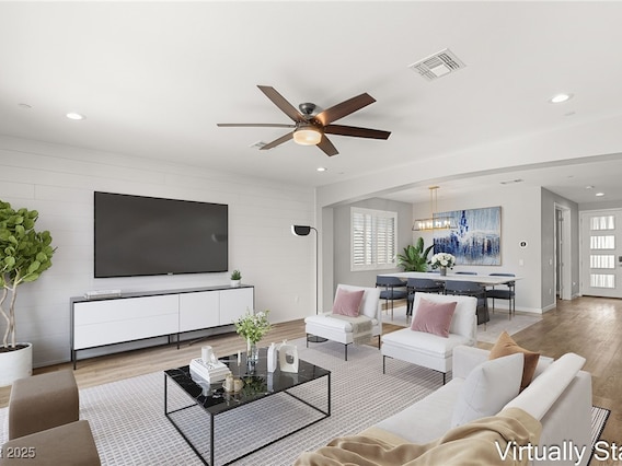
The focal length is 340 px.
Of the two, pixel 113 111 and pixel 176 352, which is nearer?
pixel 113 111

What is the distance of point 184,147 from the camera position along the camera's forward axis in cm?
450

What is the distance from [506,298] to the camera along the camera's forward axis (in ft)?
21.6

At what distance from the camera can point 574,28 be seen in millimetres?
2005

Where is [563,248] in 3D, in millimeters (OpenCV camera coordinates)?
(6883, 433, 8950)

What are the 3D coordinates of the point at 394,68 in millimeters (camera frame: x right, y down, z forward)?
(631, -1236, 2514)

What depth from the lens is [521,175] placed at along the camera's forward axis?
248 inches

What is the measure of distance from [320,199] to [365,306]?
115 inches

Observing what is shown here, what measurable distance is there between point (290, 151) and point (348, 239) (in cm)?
376

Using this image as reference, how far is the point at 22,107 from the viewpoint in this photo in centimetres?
332

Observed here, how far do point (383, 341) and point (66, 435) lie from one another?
2.79 meters

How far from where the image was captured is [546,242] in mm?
7497

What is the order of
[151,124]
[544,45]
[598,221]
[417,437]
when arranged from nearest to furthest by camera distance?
[417,437] → [544,45] → [151,124] → [598,221]

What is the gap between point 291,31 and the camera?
6.90ft

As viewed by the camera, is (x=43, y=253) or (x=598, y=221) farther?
(x=598, y=221)

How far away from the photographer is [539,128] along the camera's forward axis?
3.63 meters

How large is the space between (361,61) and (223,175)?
3.92 meters

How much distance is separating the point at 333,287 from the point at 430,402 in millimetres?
5249

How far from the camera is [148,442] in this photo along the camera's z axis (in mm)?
2544

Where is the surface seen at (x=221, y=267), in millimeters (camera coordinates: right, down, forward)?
(-1492, 580, 5752)

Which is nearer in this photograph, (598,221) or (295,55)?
(295,55)

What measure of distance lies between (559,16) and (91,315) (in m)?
5.19

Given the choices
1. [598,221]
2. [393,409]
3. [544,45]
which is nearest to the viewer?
[544,45]
